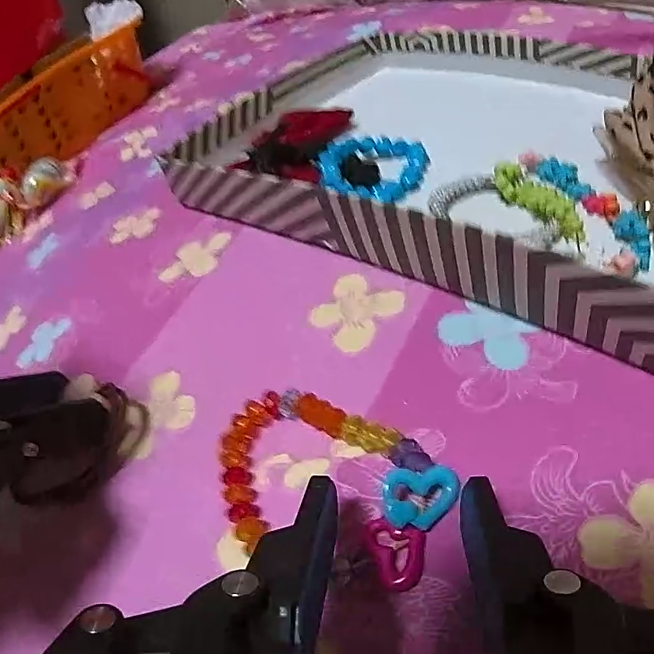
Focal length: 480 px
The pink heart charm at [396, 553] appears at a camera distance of 4.9 in.
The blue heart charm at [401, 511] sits 5.1 in from the camera.
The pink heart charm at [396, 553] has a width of 0.6 in.
